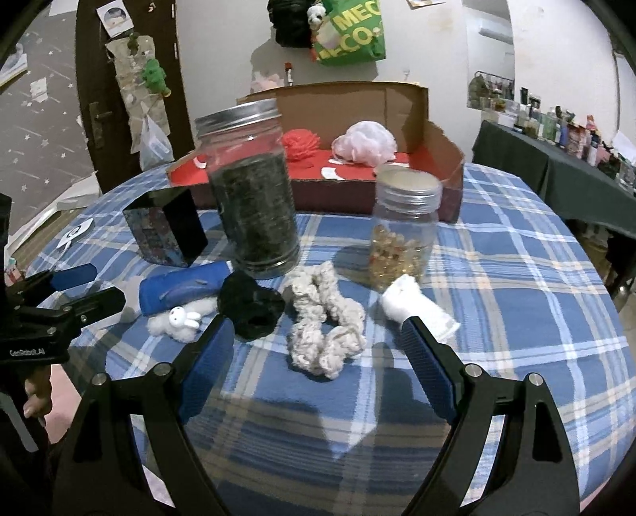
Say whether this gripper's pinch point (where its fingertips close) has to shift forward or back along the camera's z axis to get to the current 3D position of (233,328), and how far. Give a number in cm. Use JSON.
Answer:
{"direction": "back", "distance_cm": 2.3}

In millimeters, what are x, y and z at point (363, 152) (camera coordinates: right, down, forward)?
(72, -154, 348)

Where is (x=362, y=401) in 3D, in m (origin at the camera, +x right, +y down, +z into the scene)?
(0.024, 0.076, 0.108)

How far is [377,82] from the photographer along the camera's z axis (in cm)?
35.4

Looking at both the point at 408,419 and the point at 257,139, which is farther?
the point at 257,139

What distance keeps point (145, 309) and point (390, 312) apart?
0.544 feet

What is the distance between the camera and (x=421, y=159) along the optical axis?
14.01 inches

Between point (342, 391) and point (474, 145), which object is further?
point (474, 145)

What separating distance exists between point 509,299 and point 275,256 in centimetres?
18.4

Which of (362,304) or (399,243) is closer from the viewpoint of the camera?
(399,243)

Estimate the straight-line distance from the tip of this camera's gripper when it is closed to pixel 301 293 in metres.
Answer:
0.021

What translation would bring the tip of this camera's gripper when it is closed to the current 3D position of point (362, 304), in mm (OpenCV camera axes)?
(30, -2, 32)

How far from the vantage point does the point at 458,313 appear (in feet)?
0.465

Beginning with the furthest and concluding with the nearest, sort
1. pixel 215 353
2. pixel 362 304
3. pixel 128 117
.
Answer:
pixel 128 117
pixel 362 304
pixel 215 353

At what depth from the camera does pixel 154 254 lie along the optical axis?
0.211 meters

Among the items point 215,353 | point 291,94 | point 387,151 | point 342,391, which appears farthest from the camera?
point 291,94

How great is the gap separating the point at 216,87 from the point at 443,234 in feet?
5.369

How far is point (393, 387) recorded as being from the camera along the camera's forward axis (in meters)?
0.111

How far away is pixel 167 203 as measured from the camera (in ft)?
0.575

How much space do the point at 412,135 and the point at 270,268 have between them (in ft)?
1.250

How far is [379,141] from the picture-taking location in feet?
1.121

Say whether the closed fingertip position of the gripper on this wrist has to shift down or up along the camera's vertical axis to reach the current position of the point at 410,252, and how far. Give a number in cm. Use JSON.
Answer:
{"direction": "up", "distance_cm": 3.7}

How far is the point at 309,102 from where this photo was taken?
0.409 m

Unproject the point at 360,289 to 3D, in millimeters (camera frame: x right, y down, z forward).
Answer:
(32, 26, 172)

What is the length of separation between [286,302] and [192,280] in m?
0.068

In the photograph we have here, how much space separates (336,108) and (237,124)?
1.181ft

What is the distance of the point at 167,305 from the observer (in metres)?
0.147
